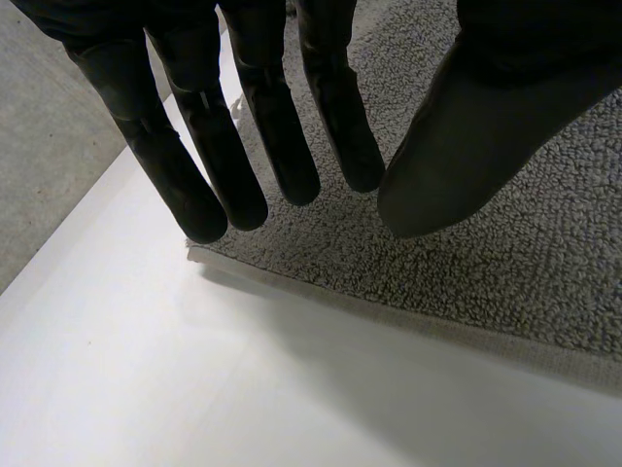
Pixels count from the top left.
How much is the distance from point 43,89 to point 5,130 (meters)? Approximately 0.080 meters
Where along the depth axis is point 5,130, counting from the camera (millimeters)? Approximately 529 millimeters
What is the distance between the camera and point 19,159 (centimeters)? Approximately 54.4 centimeters
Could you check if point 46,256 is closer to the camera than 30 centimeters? Nope
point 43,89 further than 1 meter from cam Nope
